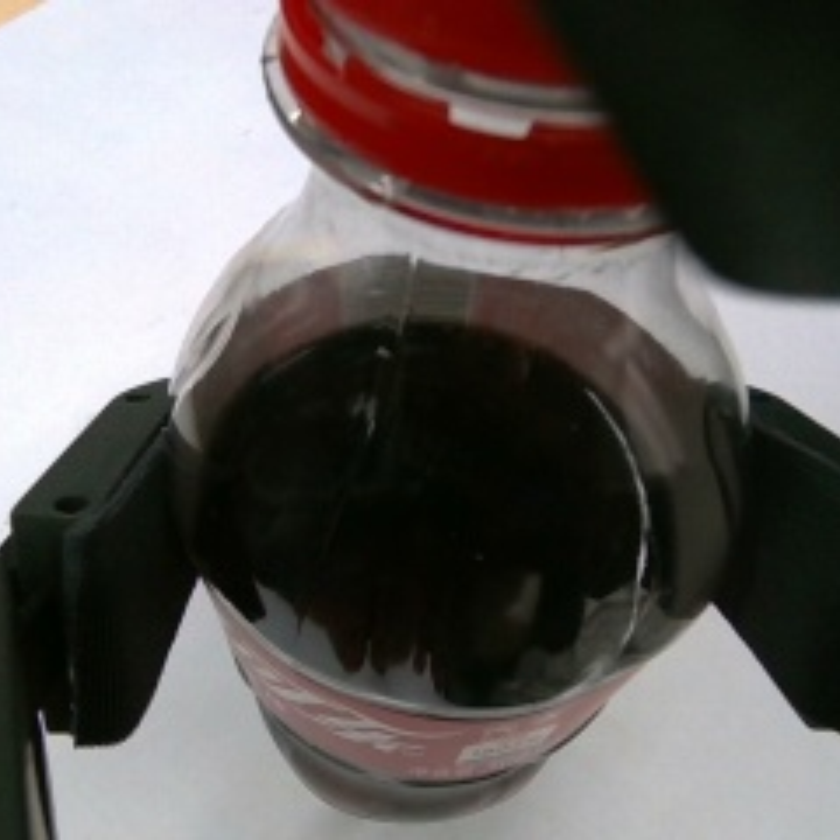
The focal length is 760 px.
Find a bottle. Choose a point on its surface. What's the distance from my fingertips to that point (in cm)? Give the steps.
Where the fingertips would meet: pixel (450, 470), depth ≈ 11.4 cm
Bottle: pixel (460, 393), depth ≈ 7.0 cm
Forward = object depth - fingertip depth = 7.0 - 11.4 = -4.4 cm
Right of the fingertips ≈ -0.3 cm
Down from the fingertips ≈ -1.0 cm
Total distance = √(forward² + right² + down²) = √((-4.4)² + (-0.3)² + (-1.0)²) = 4.5 cm
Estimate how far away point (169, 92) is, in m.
0.360
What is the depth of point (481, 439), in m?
0.071
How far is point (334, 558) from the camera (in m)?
0.075
